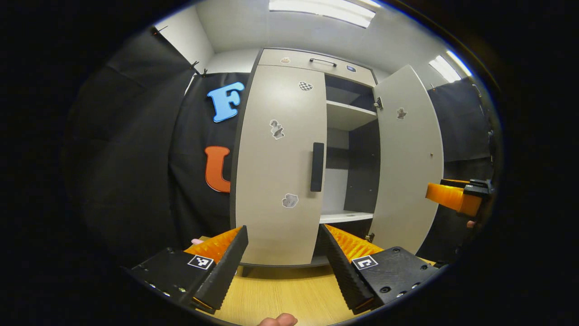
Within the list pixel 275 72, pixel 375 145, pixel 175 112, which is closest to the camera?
pixel 275 72

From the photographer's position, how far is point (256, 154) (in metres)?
0.364

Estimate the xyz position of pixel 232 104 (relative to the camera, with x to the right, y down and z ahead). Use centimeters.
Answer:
(-34.7, -42.9, 77.9)

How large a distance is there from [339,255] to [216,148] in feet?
2.671

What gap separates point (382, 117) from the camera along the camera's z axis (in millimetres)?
406

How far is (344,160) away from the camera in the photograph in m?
0.673

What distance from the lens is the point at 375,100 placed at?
17.00 inches

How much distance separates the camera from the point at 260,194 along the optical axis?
365 millimetres

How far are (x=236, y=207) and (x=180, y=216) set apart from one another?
2.186 feet

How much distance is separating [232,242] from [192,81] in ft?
3.726

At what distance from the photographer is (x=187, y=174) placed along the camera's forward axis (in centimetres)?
69.2

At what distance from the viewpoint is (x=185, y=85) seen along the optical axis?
59.9 cm

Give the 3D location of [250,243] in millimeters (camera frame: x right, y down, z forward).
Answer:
(-113, 260, 360)

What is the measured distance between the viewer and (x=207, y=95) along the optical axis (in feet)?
2.435

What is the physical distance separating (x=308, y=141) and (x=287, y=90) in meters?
0.193

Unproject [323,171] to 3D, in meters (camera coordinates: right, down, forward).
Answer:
(0.091, 0.017, 0.371)

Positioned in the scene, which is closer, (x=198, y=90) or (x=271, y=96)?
(x=271, y=96)

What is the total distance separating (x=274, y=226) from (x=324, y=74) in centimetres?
58.7

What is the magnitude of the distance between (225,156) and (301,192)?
552mm

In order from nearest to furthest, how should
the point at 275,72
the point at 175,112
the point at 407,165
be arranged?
the point at 407,165 < the point at 275,72 < the point at 175,112

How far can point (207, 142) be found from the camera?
73.4 centimetres

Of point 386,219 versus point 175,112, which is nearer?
point 386,219
